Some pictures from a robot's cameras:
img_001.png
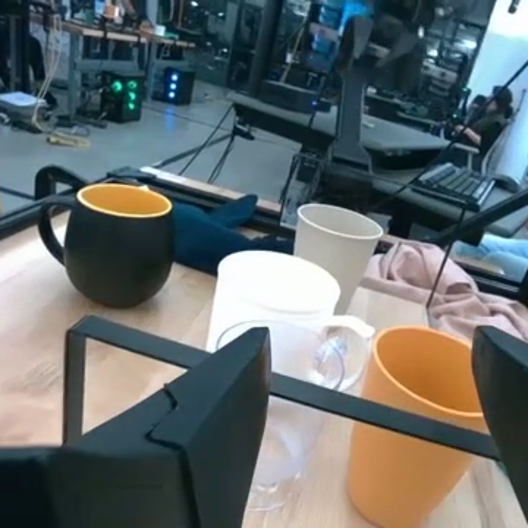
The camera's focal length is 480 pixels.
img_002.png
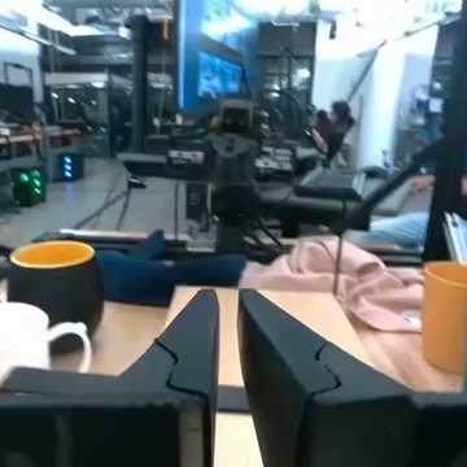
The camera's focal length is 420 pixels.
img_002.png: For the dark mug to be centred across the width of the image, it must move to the right.
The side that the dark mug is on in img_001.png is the left.
